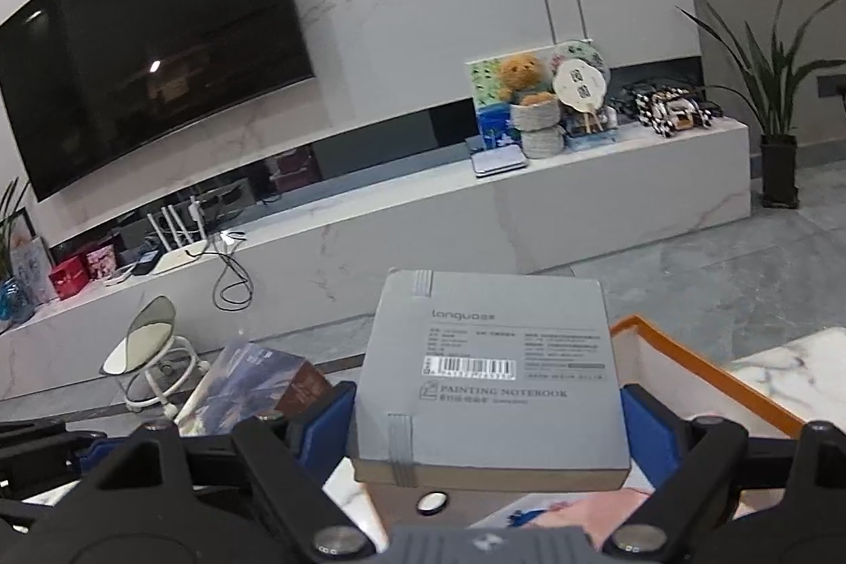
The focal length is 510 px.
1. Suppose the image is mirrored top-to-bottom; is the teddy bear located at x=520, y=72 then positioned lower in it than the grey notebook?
yes
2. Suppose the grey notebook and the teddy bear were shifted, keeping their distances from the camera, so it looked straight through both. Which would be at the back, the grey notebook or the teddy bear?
the teddy bear
